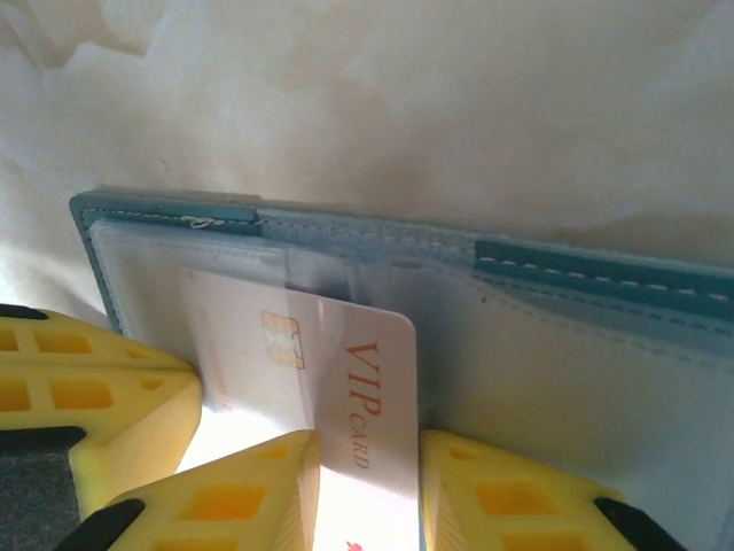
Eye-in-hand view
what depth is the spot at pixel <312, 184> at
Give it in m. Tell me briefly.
The estimated depth of the spot at pixel <312, 184> from the camera is 0.079 m.

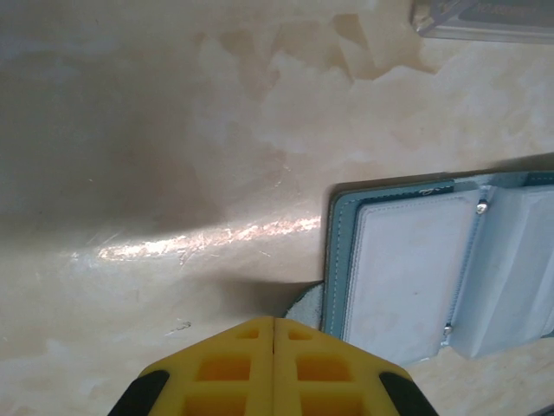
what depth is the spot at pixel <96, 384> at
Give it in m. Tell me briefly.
The estimated depth of the spot at pixel <96, 384> from the camera is 0.129 m.

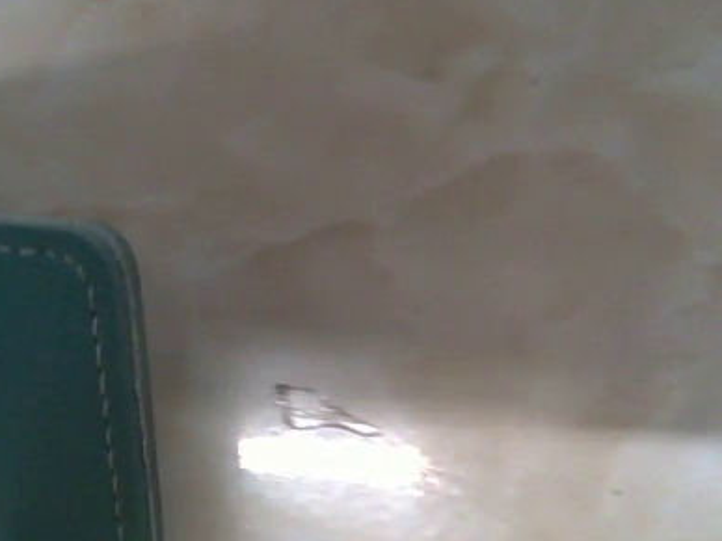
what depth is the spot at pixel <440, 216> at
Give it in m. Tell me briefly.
The estimated depth of the spot at pixel <440, 216> from the camera is 0.110 m.

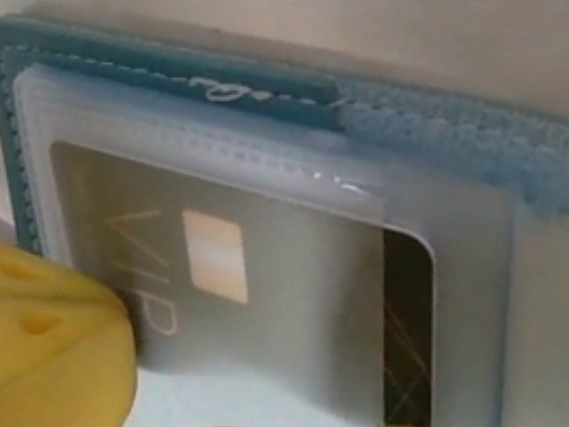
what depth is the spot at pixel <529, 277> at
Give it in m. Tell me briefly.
The estimated depth of the spot at pixel <529, 277> from the camera is 0.085 m.

